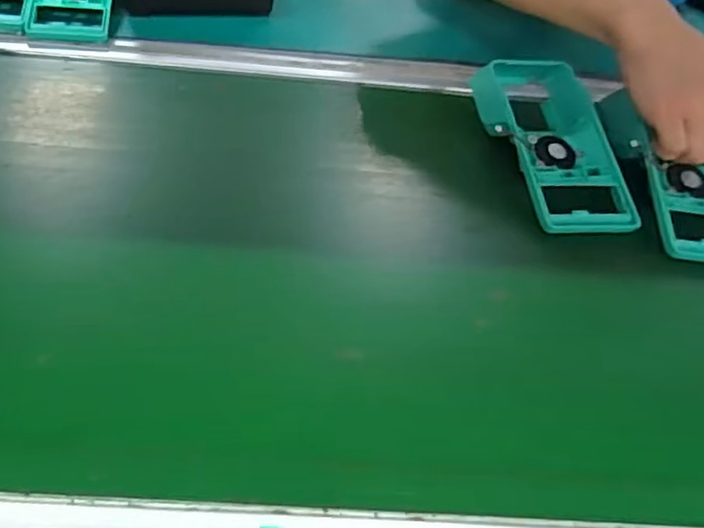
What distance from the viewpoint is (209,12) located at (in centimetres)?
62.3

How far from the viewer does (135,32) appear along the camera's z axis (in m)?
0.60

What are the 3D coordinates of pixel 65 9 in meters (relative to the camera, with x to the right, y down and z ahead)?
(-0.294, -0.260, 0.566)

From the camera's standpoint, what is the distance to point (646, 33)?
520 mm

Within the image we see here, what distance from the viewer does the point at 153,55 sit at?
561mm

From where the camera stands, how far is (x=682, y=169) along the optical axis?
0.56 meters

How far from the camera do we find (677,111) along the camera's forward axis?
514 mm

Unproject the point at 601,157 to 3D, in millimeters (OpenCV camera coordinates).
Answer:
(199, -93, 547)

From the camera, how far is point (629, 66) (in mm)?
530

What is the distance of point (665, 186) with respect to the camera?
0.55 metres

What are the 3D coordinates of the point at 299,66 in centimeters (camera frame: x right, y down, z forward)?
(-5.6, -19.9, 59.5)

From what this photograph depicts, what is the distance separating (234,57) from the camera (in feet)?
1.92
